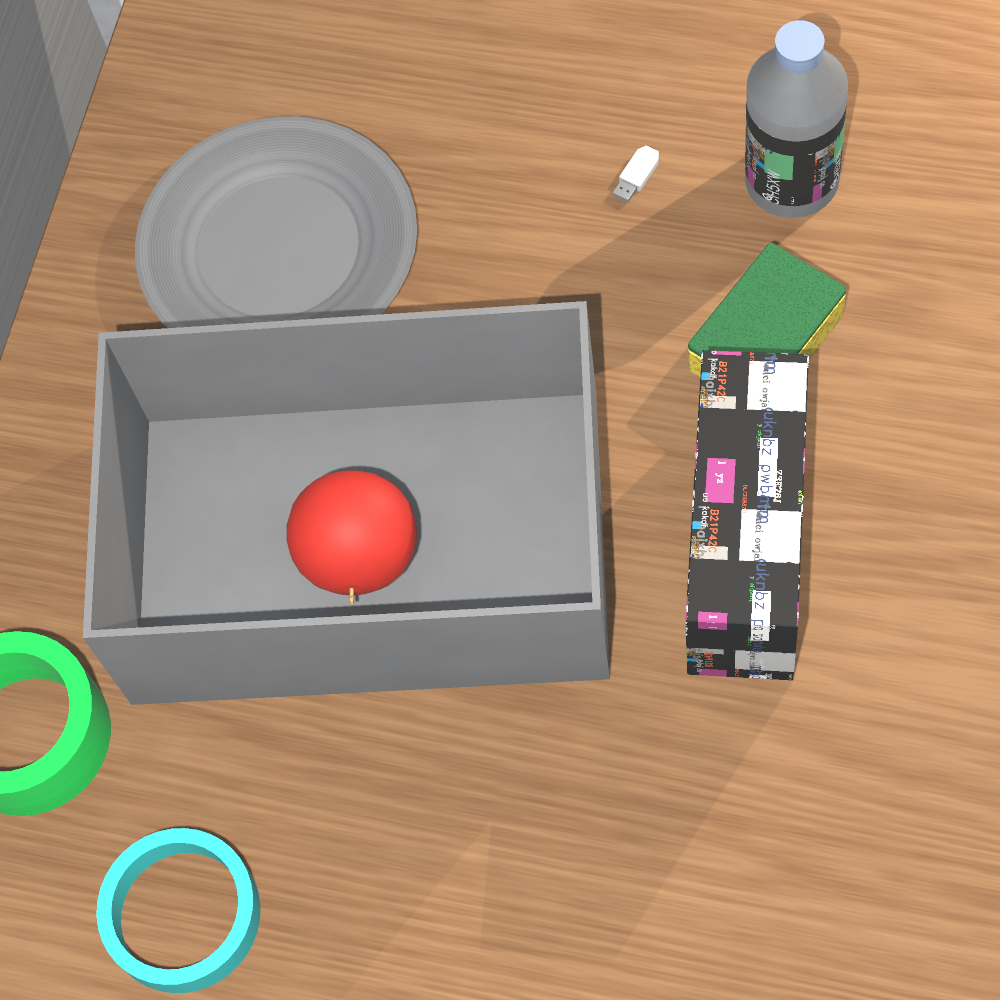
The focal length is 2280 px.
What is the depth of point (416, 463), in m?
1.473
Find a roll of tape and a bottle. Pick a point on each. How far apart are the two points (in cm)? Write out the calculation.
Roll of tape: at (131, 871), depth: about 136.6 cm
Bottle: at (795, 123), depth: about 142.5 cm
Gap in the image plane: about 61.3 cm
Depth gap = 142.5 - 136.6 = 5.9 cm
Straight-line distance = sqrt(gap in the image plane^2 + depth gap^2) = sqrt(61.3^2 + 5.9^2) = 61.6 cm
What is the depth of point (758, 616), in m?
1.313
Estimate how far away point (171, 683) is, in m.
1.392
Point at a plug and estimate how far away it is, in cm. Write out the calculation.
Position in the image: (636, 173)
Opposite edges: (619, 198), (652, 149)
Span in pixels = sqrt((652 - 619)^2 + (198 - 149)^2) = 59 px
True span: about 4.2 cm
Distance = focal length * true span / span in pixels = 2280 * 4.2 / 59 = 162.3 cm
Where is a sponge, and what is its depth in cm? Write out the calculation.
Position in the image: (772, 310)
Opposite edges: (726, 295), (798, 353)
Span in pixels = sqrt((798 - 726)^2 + (353 - 295)^2) = 92 px
True span: about 6.2 cm
Distance = focal length * true span / span in pixels = 2280 * 6.2 / 92 = 153.7 cm
